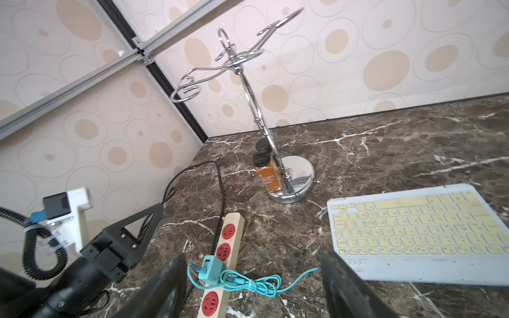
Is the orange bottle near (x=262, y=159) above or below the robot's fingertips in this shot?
above
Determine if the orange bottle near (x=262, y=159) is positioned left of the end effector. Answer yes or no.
no
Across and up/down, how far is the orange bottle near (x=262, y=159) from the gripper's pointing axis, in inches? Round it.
right 1in and down 4in
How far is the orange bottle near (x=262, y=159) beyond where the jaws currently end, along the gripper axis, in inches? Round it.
around 12in
